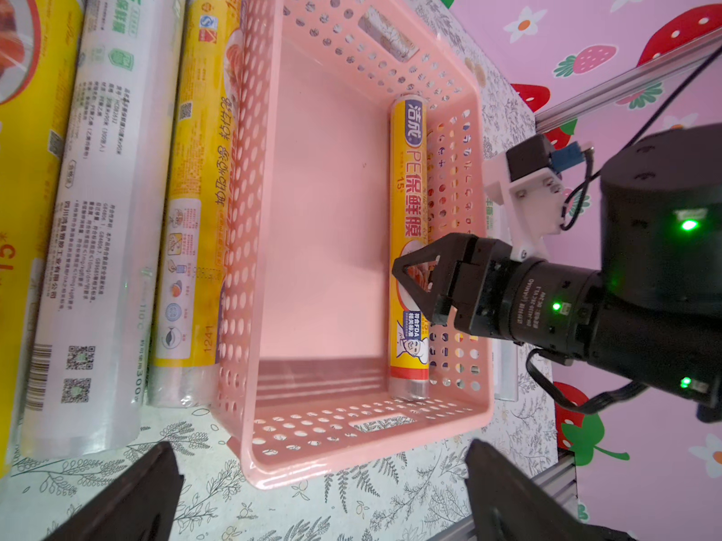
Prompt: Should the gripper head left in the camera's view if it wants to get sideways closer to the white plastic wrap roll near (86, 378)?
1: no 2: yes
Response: 2

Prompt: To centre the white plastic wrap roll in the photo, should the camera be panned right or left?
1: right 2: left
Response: 2

